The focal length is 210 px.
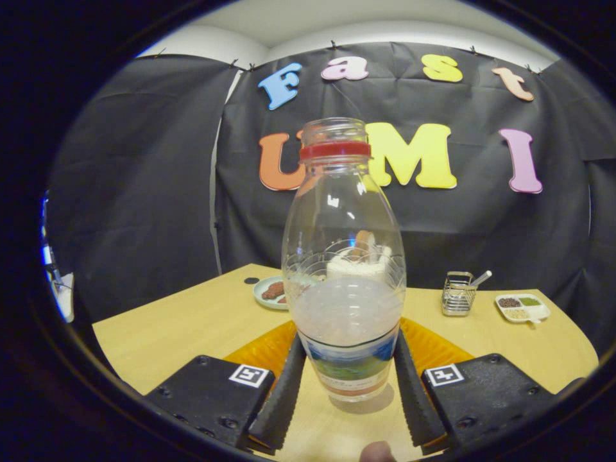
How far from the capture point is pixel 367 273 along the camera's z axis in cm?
8.1

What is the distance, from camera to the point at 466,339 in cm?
28.1

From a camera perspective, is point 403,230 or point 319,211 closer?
point 319,211

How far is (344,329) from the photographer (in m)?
0.083

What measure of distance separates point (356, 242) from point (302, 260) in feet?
0.080

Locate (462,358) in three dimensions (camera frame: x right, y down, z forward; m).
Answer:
(0.071, 0.072, 0.062)

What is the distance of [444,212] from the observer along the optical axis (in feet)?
1.898

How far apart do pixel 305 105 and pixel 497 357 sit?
1108 mm

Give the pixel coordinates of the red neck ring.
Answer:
[335,151]

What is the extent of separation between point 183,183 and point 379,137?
0.941 meters

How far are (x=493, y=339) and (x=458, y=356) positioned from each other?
385 mm

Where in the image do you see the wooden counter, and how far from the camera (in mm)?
(188, 327), 418 mm

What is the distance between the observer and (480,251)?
519 mm

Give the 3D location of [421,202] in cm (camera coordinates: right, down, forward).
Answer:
(36.8, -11.3, 61.7)

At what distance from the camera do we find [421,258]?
623mm

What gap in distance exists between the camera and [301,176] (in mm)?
839

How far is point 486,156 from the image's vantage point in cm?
48.5

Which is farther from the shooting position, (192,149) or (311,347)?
(192,149)

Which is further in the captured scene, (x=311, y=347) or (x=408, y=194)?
(x=408, y=194)
